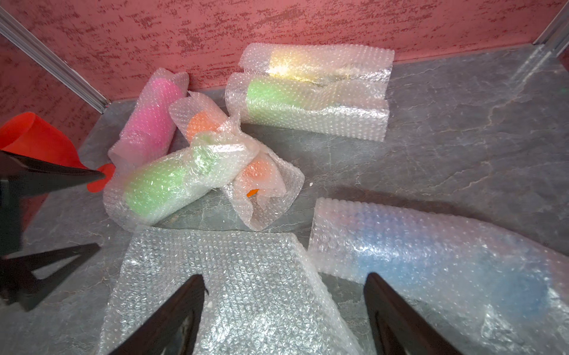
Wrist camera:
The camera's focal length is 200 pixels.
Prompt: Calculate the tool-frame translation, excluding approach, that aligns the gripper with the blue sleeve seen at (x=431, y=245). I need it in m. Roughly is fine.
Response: 0.15 metres right, then 0.07 metres down.

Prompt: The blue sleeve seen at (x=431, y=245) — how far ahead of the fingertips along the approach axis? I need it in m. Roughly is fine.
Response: 0.09 metres.

